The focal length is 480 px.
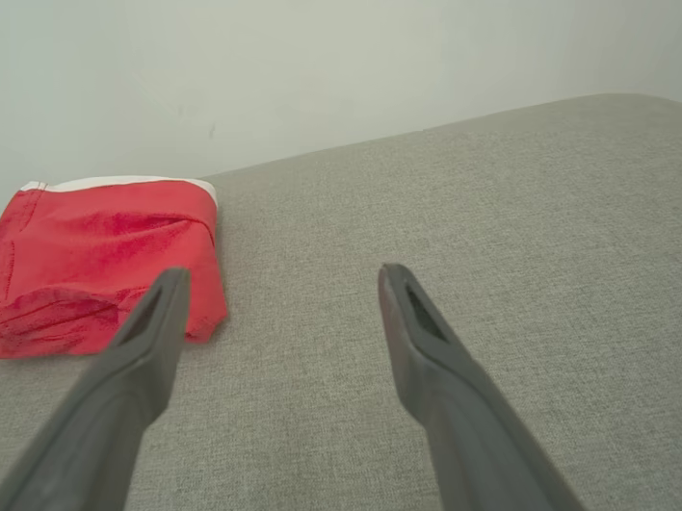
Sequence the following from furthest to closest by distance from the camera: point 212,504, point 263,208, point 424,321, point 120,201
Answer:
1. point 263,208
2. point 120,201
3. point 212,504
4. point 424,321

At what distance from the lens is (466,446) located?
0.070 metres

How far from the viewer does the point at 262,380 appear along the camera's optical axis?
0.786 feet

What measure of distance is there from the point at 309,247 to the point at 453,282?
10.0cm

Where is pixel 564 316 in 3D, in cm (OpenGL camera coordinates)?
(11.3, -3.1, -24.6)

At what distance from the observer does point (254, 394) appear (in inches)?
9.21

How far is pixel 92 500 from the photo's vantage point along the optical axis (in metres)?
0.060

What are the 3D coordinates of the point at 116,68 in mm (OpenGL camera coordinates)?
(-286, 239, -580)

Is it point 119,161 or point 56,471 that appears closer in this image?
point 56,471

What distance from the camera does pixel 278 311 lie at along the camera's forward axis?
0.277 meters

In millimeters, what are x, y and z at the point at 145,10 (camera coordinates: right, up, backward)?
(-234, 296, -551)

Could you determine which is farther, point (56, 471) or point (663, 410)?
point (663, 410)

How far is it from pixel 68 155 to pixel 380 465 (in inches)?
24.83

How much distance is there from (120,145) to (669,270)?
2.051 ft

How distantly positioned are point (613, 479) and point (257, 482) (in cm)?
14.2

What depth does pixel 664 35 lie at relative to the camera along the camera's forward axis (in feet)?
2.011

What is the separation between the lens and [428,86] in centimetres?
62.5

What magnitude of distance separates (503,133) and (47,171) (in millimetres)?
598

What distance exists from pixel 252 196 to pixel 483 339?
0.241 meters

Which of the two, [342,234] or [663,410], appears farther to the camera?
[342,234]

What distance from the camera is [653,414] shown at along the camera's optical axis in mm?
201

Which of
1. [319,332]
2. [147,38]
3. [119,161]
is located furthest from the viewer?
[119,161]

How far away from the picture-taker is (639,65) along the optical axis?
0.631 m
